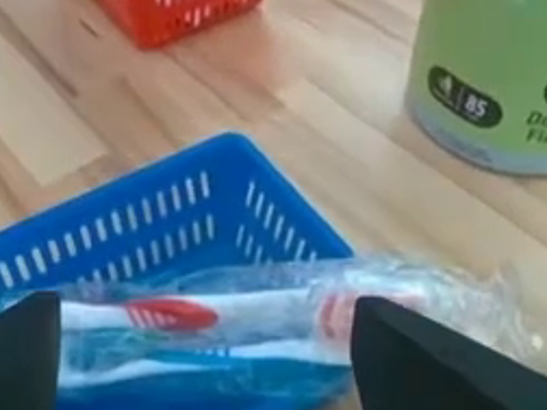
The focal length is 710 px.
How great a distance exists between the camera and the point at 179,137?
37.9 cm

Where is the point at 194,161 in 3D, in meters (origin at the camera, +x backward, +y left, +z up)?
(-0.293, 0.034, 0.018)

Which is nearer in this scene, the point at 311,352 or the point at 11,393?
the point at 11,393

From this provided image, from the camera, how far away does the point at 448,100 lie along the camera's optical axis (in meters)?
0.36

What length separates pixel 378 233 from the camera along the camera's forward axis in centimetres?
34.3

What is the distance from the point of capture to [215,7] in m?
0.43

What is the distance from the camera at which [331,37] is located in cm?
44.2

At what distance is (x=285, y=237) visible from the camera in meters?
0.29

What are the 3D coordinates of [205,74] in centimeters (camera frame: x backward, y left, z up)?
(-41.4, 4.1, 7.7)

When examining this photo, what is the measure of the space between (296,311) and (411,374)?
12.8cm

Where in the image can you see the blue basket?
(120, 270)

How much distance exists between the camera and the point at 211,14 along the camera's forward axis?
43.5cm

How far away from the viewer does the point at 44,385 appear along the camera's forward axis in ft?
0.30

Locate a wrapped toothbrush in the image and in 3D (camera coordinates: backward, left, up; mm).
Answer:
(270, 326), at (-221, 2, -38)

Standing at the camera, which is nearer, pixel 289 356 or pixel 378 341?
pixel 378 341

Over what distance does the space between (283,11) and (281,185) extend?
21.2cm

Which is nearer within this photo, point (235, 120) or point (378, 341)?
point (378, 341)

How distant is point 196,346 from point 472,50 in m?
0.19

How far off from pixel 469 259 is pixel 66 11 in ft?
0.97
